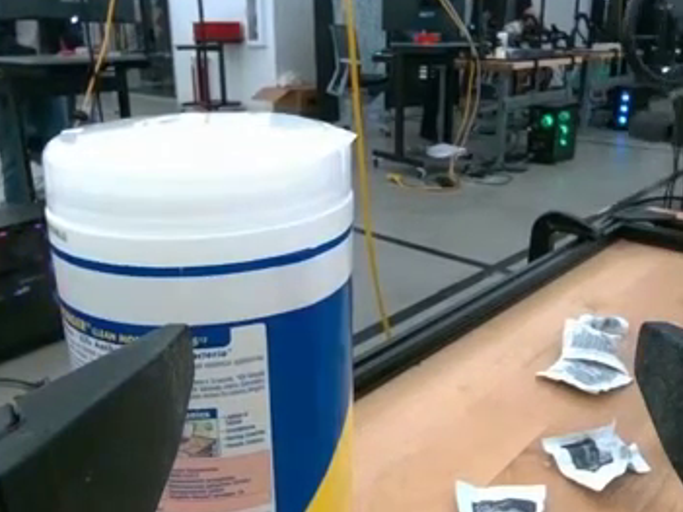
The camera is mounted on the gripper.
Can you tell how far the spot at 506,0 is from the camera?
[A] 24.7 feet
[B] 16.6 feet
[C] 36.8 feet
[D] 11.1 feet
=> [B]
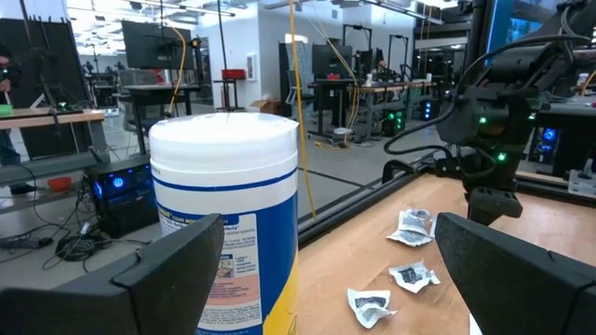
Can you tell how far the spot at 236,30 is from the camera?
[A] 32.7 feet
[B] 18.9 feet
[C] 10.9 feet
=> [B]
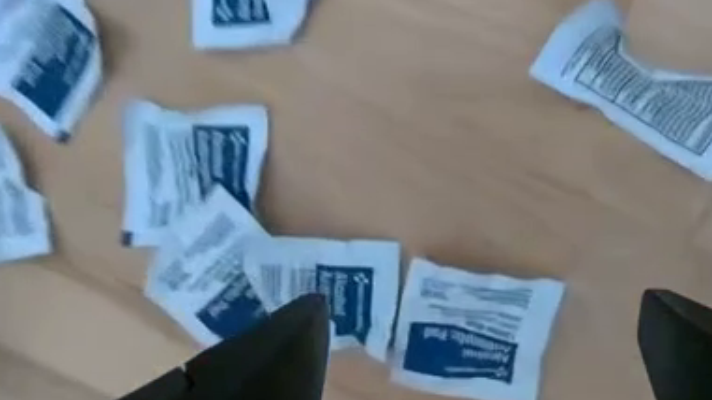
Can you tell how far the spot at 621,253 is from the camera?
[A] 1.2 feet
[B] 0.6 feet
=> [B]
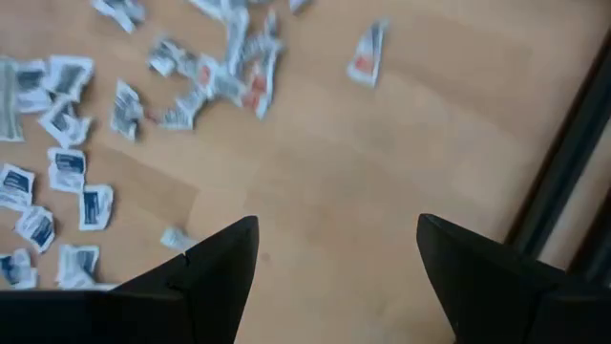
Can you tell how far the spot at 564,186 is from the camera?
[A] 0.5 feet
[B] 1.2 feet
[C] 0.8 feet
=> [C]
